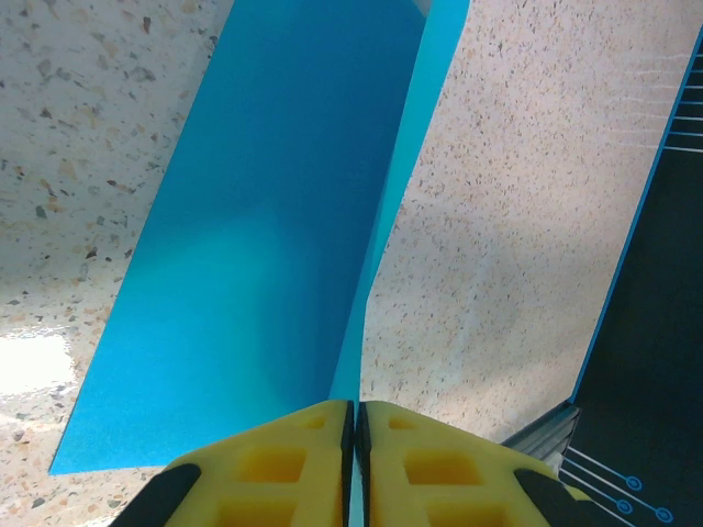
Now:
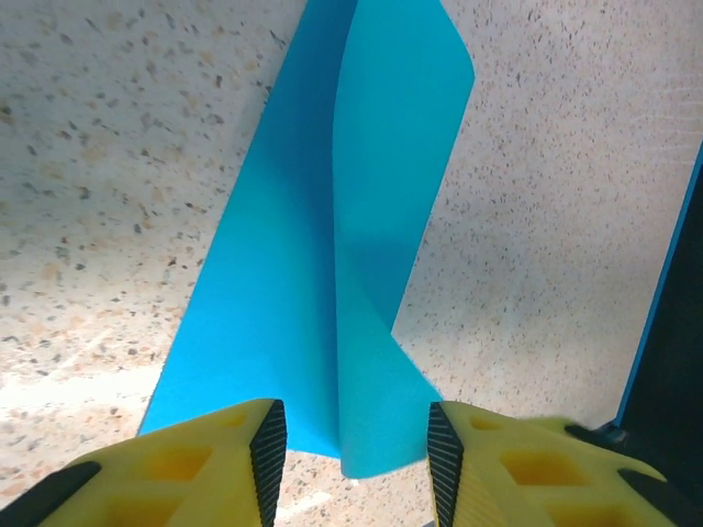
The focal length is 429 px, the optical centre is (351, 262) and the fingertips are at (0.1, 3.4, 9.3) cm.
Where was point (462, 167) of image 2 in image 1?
[438, 144]
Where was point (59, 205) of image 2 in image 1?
out of view
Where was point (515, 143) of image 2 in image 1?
[494, 119]
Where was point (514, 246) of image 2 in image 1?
[487, 230]
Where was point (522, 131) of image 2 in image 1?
[501, 106]
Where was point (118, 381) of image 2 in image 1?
[22, 401]
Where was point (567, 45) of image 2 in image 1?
[551, 14]
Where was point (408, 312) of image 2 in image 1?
[376, 303]
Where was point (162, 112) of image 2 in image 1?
[68, 60]
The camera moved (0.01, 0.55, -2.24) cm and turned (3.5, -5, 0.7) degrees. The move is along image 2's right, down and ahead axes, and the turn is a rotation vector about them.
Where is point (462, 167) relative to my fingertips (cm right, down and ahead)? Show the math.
Same point in image 1: (438, 144)
Lens distortion: small
Without the rotation = (438, 144) rotated by (-3.5, 5, -0.7) degrees = (475, 168)
Shift in x = 475 - 462 = 13 px
Pixels from centre = 475 - 351 = 124 px
Depth = (focal length * move right - pixels from centre * move ahead) / shift = (429 * 0.01 - 124 * (-2.24)) / 13 = (4.29 - (-277.76)) / 13 = 282.05 / 13 = 21.7 cm
Right of the camera = (x - centre x) * depth / focal length = (462 - 351) * 21.7 / 429 = 5.6 cm
Down from the camera = (y - centre y) * depth / focal length = (167 - 262) * 21.7 / 429 = -4.8 cm
From the fingertips = (right, down, depth) - fingertips = (5.6, -4.8, 21.7) - (0.1, 3.4, 9.3) = (5.5, -8.2, 12.4) cm
Between the fingers? no
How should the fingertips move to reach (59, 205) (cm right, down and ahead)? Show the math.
Same point in image 1: out of view, so can't triangulate
Depth ~ 11.7 cm
Right of the camera = (x - centre x) * depth / focal length = (59 - 351) * 11.7 / 429 = -8.0 cm
Down from the camera = (y - centre y) * depth / focal length = (205 - 262) * 11.7 / 429 = -1.6 cm
From the fingertips = (right, down, depth) - fingertips = (-8.0, -1.6, 11.7) - (0.1, 3.4, 9.3) = (-8.1, -5.0, 2.4) cm
Between the fingers? no
